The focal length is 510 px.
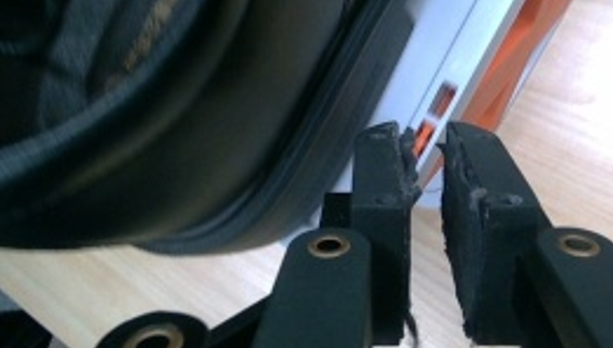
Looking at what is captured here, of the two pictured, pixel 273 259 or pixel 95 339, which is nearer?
pixel 273 259

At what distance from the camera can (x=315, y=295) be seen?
0.064 metres

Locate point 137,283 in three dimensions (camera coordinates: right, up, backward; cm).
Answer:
(-12.7, -8.3, -42.0)

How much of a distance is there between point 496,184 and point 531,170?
229mm

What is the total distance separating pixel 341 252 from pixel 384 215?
0.010 m

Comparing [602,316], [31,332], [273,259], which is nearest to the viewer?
[602,316]

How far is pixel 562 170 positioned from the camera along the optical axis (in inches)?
10.96

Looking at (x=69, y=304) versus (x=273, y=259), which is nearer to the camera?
(x=273, y=259)

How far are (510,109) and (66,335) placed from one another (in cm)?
40.0

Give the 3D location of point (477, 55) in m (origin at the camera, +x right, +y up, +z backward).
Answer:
(0.047, 0.032, -0.132)

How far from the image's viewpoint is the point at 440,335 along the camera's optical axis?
0.316 metres

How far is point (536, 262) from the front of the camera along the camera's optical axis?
0.223 ft

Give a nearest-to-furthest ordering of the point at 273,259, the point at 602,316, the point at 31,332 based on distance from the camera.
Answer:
the point at 602,316
the point at 273,259
the point at 31,332

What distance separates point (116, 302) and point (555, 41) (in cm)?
37.4

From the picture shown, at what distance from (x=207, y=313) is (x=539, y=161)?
0.256 m

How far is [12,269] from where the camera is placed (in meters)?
0.494

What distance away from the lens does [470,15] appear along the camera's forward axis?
136 mm

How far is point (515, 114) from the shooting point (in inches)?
11.36

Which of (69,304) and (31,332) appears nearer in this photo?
(69,304)

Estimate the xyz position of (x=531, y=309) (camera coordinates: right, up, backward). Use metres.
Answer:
(0.033, -0.020, -0.071)

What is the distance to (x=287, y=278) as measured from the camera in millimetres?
67

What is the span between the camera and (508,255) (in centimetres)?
7.6

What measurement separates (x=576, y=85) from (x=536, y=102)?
0.079 ft
